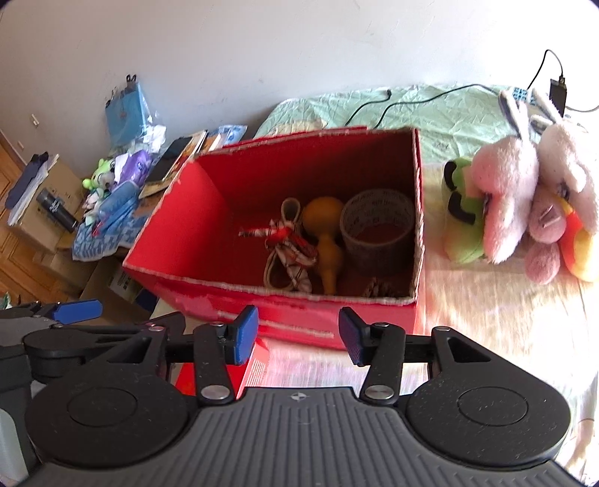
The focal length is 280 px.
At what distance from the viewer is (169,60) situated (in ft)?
2.061

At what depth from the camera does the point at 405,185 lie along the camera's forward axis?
30.8cm

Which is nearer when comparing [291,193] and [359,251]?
[359,251]

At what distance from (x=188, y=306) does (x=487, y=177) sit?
0.332 m

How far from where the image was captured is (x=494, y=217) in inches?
8.17

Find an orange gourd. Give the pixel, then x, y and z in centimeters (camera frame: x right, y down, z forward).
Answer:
(324,229), at (2.8, -1.5, 32.2)

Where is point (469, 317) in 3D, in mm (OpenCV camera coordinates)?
(176, 78, 244)

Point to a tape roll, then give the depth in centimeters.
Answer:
(378, 229), 34.4 centimeters

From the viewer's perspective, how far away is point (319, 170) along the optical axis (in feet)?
1.083

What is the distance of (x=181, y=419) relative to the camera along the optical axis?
44 millimetres

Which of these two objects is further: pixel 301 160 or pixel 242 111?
pixel 242 111

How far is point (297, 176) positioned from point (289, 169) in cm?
1.3

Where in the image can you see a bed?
[431,112]

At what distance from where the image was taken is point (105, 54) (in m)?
0.606

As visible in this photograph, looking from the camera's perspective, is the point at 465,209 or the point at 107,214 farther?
the point at 107,214

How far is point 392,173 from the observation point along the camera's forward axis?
300mm

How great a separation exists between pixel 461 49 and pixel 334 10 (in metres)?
0.296

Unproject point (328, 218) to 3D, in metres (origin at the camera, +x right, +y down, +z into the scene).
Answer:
(0.032, -0.027, 0.320)

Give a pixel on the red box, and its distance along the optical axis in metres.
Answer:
(210,210), 0.401 metres

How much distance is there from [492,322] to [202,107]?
0.889 m

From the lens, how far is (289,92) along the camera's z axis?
666 mm
